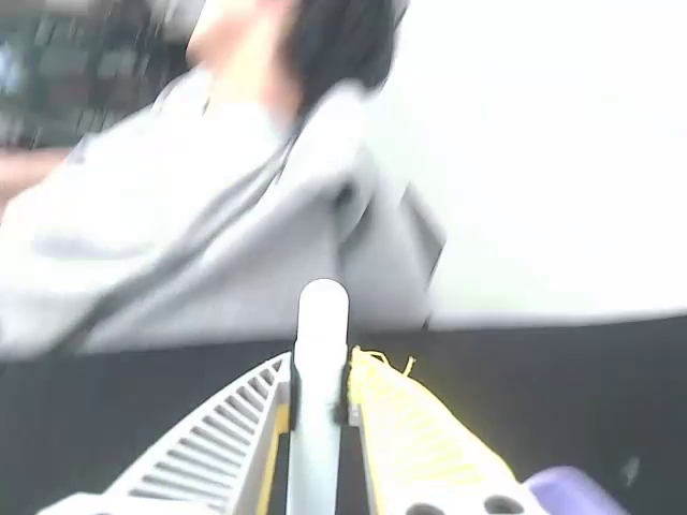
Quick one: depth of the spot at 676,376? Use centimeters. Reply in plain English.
The camera is separated from the spot at 676,376 by 50.1 cm.
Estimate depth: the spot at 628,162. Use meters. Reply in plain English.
Along the camera's viewing axis, the spot at 628,162 is 0.731 m out.
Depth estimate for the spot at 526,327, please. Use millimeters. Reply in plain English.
The camera is separated from the spot at 526,327 by 516 mm.
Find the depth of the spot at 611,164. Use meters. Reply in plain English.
The distance from the camera to the spot at 611,164 is 0.756 m.
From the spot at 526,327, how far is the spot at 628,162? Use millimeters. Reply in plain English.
As the crow flies, the spot at 526,327 to the spot at 628,162 is 385 mm.
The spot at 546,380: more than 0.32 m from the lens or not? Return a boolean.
true
